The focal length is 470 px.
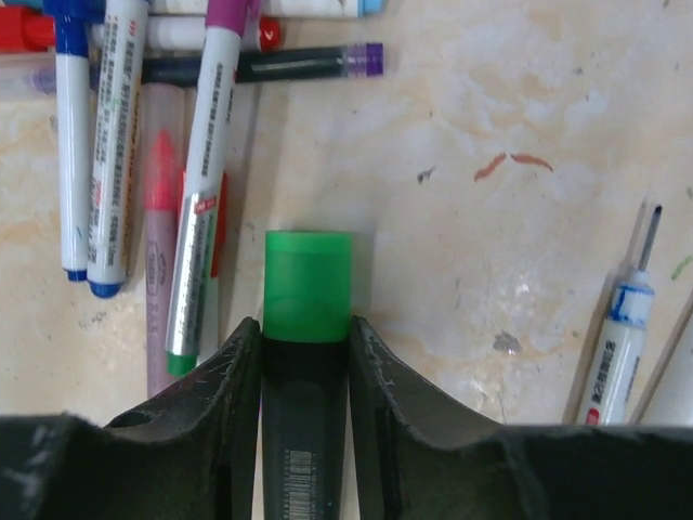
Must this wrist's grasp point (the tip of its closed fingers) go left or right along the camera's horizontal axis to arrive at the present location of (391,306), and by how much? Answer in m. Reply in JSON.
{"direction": "right", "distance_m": 0.026}

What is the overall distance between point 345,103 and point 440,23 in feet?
0.12

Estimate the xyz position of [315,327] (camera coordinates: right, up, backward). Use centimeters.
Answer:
(-0.9, -1.9, -13.1)

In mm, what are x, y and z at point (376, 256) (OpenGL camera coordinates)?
(9, 1, -150)

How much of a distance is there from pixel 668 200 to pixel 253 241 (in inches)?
4.96

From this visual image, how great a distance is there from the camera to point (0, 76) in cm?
14.8

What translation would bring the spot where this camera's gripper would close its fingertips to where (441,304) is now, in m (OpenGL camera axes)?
(0.042, 0.007, -0.001)

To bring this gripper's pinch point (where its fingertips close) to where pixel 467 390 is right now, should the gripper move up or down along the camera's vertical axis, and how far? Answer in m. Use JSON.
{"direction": "down", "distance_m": 0.020}

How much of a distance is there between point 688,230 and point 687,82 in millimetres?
42

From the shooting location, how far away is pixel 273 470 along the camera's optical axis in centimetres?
13.6

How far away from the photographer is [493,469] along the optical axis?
0.111ft

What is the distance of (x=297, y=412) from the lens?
132 mm

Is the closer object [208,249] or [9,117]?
[208,249]

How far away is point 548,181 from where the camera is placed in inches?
5.66

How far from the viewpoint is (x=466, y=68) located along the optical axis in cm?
14.3

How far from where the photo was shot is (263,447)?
8.5cm

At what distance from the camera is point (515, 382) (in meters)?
0.15

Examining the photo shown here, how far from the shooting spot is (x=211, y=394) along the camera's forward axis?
3.30 inches

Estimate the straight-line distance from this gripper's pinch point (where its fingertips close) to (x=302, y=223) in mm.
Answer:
33

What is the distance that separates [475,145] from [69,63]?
12.4 cm

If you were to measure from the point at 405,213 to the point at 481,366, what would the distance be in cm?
5.4

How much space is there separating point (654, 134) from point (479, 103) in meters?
0.05

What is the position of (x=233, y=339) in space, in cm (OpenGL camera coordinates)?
(-2.9, -2.0, -11.7)
